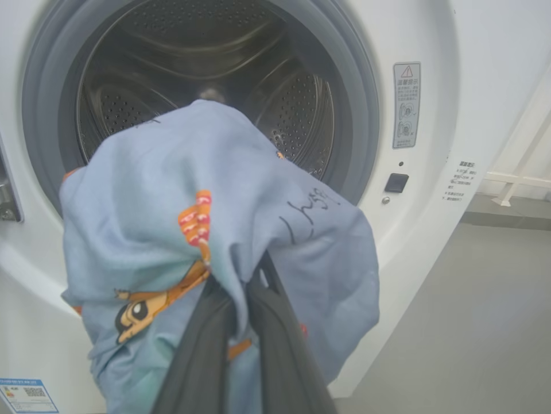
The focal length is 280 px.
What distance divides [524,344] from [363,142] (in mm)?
849

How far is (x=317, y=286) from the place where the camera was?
0.113 metres

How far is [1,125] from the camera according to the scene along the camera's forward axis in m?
0.196

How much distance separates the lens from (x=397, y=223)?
339 millimetres

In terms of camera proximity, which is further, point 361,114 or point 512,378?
point 512,378

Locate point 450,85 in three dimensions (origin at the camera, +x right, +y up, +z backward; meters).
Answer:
(0.156, 0.108, -0.254)

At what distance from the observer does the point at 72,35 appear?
178 mm

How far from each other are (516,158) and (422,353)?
41.08 inches

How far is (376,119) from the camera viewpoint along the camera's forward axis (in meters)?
0.266

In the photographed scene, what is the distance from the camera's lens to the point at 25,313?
27.5 cm

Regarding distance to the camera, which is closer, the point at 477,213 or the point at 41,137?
the point at 41,137

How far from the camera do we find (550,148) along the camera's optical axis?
3.983 feet

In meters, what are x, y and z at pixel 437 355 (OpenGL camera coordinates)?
(0.376, -0.346, -0.677)

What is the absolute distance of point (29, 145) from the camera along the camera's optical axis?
209 millimetres

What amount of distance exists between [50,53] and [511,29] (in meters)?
0.364

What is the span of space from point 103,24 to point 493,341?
3.283ft

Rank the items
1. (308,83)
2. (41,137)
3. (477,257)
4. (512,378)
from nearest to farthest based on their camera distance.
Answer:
1. (41,137)
2. (308,83)
3. (512,378)
4. (477,257)

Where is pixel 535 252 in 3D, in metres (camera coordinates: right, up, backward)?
(1.051, -0.182, -1.174)

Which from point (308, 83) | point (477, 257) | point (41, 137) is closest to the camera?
point (41, 137)

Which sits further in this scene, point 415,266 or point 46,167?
point 415,266

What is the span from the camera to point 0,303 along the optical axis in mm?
263

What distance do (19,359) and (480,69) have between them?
582 millimetres

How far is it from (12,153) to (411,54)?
34.8cm
